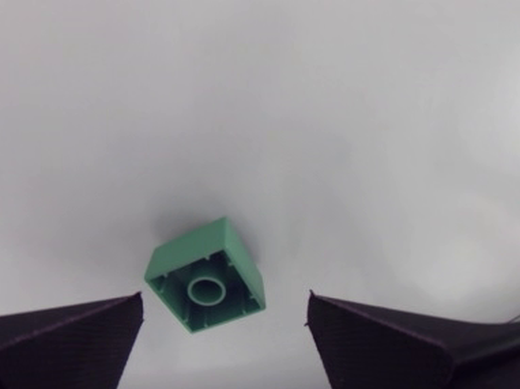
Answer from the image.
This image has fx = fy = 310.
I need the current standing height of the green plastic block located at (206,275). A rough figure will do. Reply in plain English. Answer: It's 2 cm tall.
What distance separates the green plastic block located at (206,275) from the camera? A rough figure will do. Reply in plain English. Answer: That's 10 cm.
